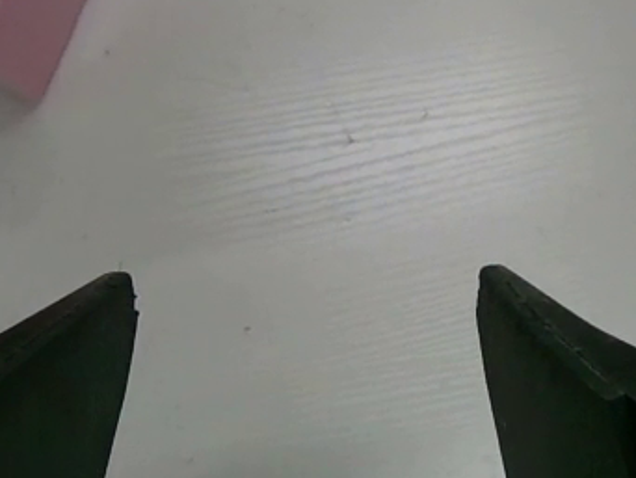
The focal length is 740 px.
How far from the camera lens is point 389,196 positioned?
0.344 m

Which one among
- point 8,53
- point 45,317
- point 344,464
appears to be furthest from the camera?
point 344,464

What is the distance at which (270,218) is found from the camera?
0.344 meters

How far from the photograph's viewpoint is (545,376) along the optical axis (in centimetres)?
10.3

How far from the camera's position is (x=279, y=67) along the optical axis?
1.144ft

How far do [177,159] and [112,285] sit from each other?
8.52 inches

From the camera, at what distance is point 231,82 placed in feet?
1.143

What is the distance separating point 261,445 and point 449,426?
85mm

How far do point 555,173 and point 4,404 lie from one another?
29.9 cm

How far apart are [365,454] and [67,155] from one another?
7.67 inches

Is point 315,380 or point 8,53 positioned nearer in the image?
point 8,53

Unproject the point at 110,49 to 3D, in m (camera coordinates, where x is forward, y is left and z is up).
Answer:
(0.349, 0.100, 0.091)

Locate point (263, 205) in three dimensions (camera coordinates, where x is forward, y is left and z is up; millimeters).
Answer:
(344, 26, 16)

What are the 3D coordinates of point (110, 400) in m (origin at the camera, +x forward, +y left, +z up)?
(0.134, 0.037, -0.029)

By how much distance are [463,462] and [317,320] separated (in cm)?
9.1

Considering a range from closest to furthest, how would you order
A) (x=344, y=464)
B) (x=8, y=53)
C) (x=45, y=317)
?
(x=45, y=317) < (x=8, y=53) < (x=344, y=464)

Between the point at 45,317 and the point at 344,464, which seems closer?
the point at 45,317

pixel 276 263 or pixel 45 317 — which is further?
pixel 276 263

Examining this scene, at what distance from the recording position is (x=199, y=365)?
339 millimetres

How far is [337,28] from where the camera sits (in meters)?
0.350

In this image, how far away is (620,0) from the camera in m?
0.351

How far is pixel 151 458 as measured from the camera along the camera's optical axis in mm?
336

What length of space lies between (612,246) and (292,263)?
0.492ft
